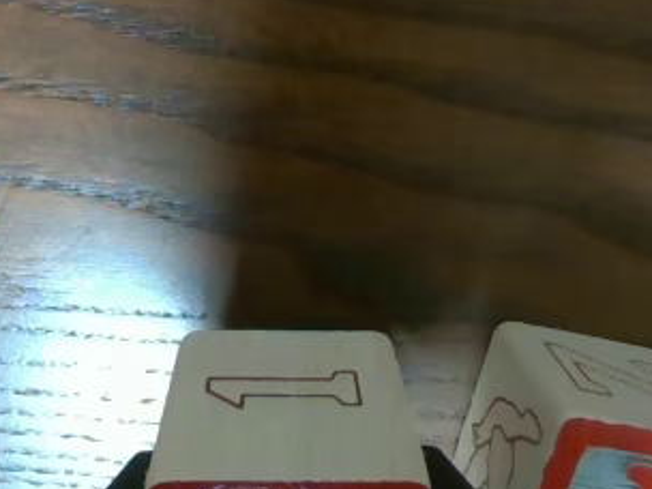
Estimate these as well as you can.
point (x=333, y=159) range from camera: 4.2 in
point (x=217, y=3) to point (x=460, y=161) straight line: 1.7 in
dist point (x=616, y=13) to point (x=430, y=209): 1.5 in
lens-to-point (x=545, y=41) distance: 4.1 in
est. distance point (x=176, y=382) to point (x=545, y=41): 2.8 in
